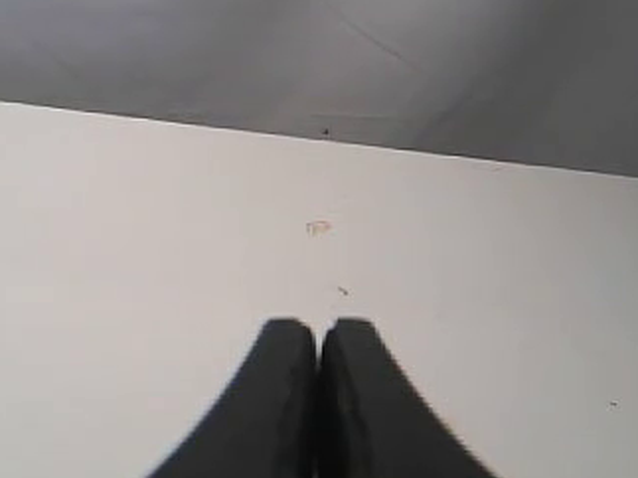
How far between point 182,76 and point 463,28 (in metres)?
0.29

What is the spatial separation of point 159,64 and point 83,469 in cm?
64.5

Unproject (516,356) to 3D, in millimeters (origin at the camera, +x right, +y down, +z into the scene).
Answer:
(103, 61, 519)

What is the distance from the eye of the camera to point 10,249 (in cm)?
53.5

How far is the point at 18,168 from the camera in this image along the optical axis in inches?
24.35

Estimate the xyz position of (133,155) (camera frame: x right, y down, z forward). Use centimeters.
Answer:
(-12.6, -5.7, 65.8)

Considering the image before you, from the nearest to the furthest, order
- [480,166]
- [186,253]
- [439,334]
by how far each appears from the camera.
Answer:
1. [439,334]
2. [186,253]
3. [480,166]

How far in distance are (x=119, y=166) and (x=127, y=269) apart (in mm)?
123

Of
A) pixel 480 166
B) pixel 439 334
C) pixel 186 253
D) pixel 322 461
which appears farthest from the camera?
pixel 480 166

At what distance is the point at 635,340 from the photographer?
549 mm

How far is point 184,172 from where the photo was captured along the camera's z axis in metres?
0.65

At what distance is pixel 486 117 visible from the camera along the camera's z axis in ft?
3.36

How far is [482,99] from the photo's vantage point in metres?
1.01

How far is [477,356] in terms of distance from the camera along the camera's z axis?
51.4 centimetres

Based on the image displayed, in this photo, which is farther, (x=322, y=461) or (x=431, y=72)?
(x=431, y=72)

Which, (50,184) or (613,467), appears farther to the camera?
(50,184)

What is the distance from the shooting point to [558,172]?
0.74 metres

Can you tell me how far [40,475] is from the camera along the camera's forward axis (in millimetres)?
400

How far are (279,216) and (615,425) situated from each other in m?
0.24

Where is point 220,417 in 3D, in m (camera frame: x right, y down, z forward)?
(-0.009, 0.016, 0.092)

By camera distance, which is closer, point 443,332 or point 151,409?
point 151,409

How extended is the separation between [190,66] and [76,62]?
0.12 meters

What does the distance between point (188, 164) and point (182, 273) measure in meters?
0.13
